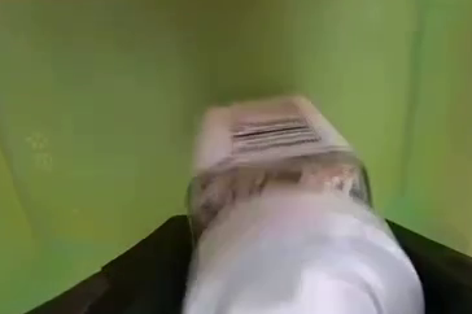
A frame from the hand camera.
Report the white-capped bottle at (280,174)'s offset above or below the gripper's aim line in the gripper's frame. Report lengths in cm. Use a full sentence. According to the wrist camera, the white-capped bottle at (280,174) sits relative to the claw's center line at 2.3 cm up.
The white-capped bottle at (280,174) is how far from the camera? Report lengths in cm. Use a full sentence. The white-capped bottle at (280,174) has a depth from the camera of 8.8 cm.
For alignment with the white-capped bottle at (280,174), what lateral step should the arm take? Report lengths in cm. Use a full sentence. Laterally, the white-capped bottle at (280,174) lies away from the gripper tips by 0.2 cm to the left.
